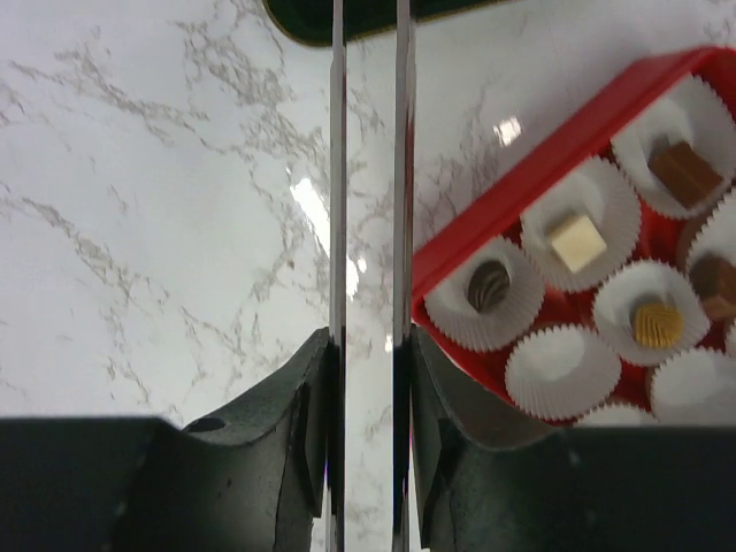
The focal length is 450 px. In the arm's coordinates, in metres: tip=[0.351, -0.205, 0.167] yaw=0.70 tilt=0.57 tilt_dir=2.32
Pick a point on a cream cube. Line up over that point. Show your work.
Cream cube: at (576, 240)
Where the gripper would land: (379, 234)
Offset right in the picture: about 0.121 m
Offset up in the picture: about 0.000 m
Picture right, in the arm's axes = (cos(yaw), sin(yaw)) = (cos(0.70), sin(0.70)) = (0.765, 0.644)
Picture up, in the arm's axes = (-sin(yaw), cos(yaw)) = (-0.644, 0.765)
Move = offset right * picture right + offset up * picture up = 0.121 * (0.765, 0.644) + 0.000 * (-0.644, 0.765) = (0.093, 0.078) m
Target = tip + move = (0.351, -0.205) + (0.093, 0.078) = (0.444, -0.127) m
Length of the move = sqrt(0.093^2 + 0.078^2) = 0.121 m
Already lined up (within 0.02 m)? 0.121 >= 0.02, so no
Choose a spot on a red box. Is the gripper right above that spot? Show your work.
Red box: at (583, 137)
Where the gripper would land: (379, 234)
Offset right in the picture: about 0.108 m
Offset up in the picture: about 0.061 m
Picture right, in the arm's axes = (cos(yaw), sin(yaw)) = (cos(0.70), sin(0.70)) = (0.765, 0.644)
Picture up, in the arm's axes = (-sin(yaw), cos(yaw)) = (-0.644, 0.765)
Move = offset right * picture right + offset up * picture up = 0.108 * (0.765, 0.644) + 0.061 * (-0.644, 0.765) = (0.043, 0.116) m
Target = tip + move = (0.351, -0.205) + (0.043, 0.116) = (0.394, -0.089) m
Length of the move = sqrt(0.043^2 + 0.116^2) = 0.124 m
Lined up (within 0.02 m)? 0.124 >= 0.02, so no
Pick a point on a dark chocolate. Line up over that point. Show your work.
Dark chocolate: at (489, 284)
Where the gripper would land: (379, 234)
Offset right in the picture: about 0.071 m
Offset up in the picture: about -0.030 m
Picture right, in the arm's axes = (cos(yaw), sin(yaw)) = (cos(0.70), sin(0.70)) = (0.765, 0.644)
Picture up, in the arm's axes = (-sin(yaw), cos(yaw)) = (-0.644, 0.765)
Move = offset right * picture right + offset up * picture up = 0.071 * (0.765, 0.644) + (-0.030) * (-0.644, 0.765) = (0.074, 0.023) m
Target = tip + move = (0.351, -0.205) + (0.074, 0.023) = (0.425, -0.182) m
Length of the move = sqrt(0.074^2 + 0.023^2) = 0.077 m
Already lined up (within 0.02 m)? 0.077 >= 0.02, so no
